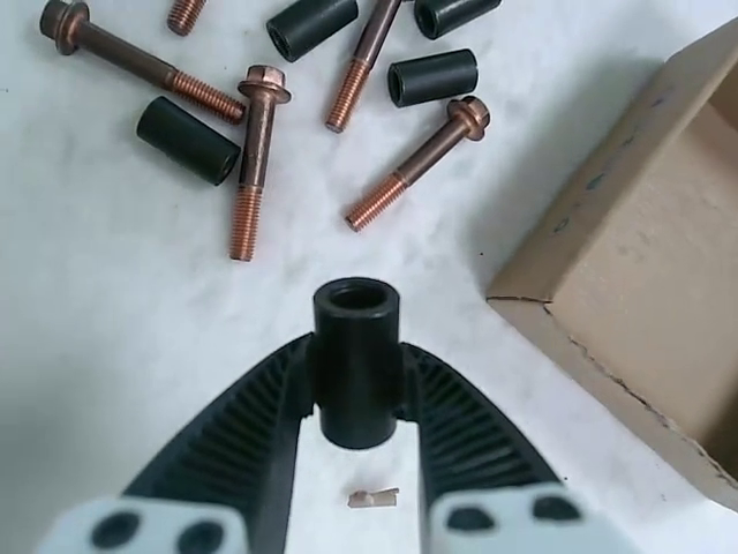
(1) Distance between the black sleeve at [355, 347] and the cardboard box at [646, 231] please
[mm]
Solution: around 185 millimetres
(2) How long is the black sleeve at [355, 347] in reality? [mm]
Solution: around 43 millimetres
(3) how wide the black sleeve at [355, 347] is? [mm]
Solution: around 23 millimetres
